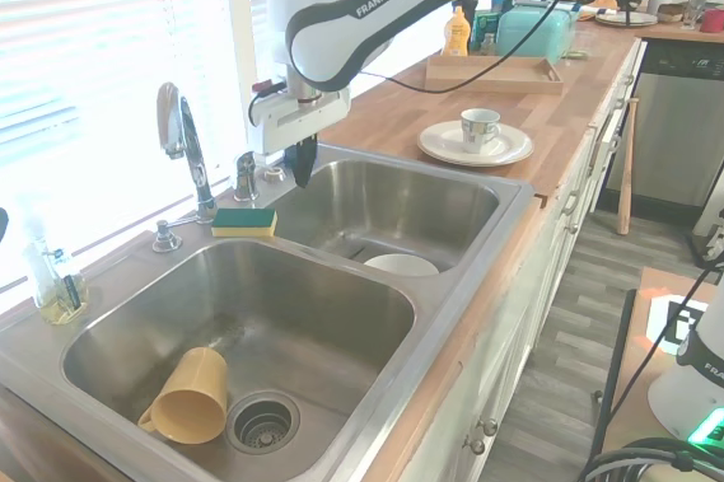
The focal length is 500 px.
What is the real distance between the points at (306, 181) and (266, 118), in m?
0.168
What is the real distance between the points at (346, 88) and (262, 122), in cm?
17.6
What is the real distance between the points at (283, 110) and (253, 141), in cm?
6.3
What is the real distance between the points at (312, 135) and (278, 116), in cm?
9.8
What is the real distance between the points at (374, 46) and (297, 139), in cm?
24.8
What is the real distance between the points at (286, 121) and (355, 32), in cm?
21.9
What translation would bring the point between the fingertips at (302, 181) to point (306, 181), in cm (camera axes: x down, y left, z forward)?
0.2, -0.7, -1.2
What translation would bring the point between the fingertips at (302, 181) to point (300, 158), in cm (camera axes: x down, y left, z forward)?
-3.1, -0.1, -5.0
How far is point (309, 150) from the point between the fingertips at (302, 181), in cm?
6.3
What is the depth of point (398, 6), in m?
0.529
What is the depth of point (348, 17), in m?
0.550
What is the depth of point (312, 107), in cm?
77.8
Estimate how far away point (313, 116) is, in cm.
78.5
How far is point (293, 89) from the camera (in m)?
0.719
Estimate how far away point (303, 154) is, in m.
0.818
